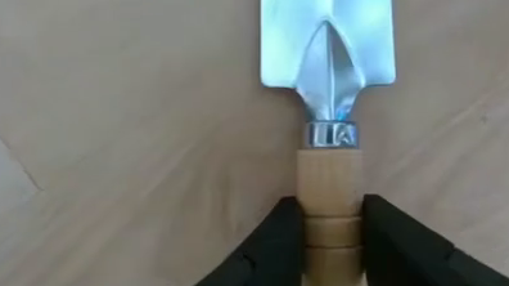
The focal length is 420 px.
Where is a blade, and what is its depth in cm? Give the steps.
Position in the image: (328, 54)
Edges: (261, 11), (391, 11)
Apparent size = 391 − 261 = 130 px
Physical size ≈ 3.3 cm
Depth = focal length × physical size ÷ apparent size = 420 × 3.3 ÷ 130 = 10.7 cm
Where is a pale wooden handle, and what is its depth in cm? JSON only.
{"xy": [328, 168], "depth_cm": 9.5}
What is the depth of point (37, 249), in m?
0.105
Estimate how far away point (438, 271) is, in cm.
6.5
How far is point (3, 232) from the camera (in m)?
0.103
